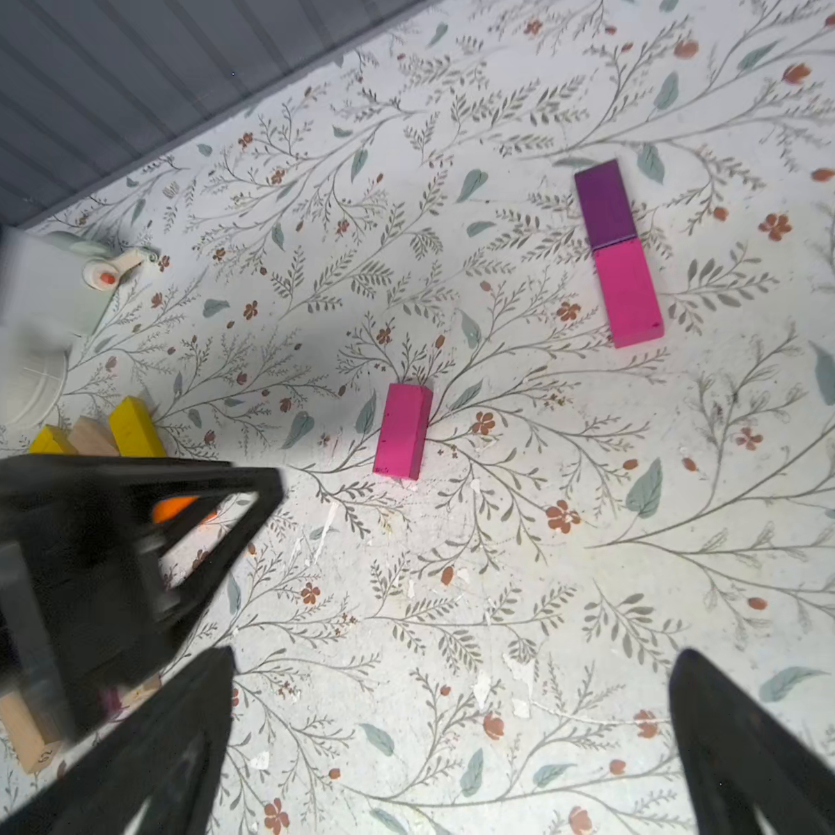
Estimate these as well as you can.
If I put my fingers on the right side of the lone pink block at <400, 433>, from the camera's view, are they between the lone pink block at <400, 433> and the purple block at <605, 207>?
yes

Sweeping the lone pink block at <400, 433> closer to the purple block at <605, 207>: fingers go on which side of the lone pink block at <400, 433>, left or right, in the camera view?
left

